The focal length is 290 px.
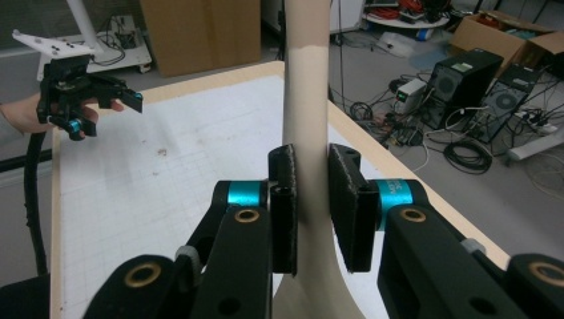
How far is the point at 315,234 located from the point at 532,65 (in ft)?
9.07

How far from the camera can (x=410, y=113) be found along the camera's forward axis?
67.90 inches

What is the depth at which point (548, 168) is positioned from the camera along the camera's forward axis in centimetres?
149.2

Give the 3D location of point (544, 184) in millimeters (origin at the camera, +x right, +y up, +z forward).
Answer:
(1298, -124, 1418)

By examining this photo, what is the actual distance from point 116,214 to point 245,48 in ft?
6.18

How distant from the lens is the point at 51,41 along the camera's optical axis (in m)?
0.40

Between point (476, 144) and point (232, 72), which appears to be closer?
point (232, 72)

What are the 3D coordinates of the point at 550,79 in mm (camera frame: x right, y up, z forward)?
(2022, 604, 2168)

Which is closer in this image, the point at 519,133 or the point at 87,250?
the point at 87,250

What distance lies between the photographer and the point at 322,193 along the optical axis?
10.3 centimetres

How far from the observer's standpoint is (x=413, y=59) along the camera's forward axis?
2348mm

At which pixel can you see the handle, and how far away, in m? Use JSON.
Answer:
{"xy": [306, 133], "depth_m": 0.100}

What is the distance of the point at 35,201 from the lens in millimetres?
545

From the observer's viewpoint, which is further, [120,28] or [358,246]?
[120,28]

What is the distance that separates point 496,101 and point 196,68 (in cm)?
184.6

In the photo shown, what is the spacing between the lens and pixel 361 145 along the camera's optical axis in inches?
22.68

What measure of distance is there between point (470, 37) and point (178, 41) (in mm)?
2156

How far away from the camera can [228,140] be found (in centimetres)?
57.5
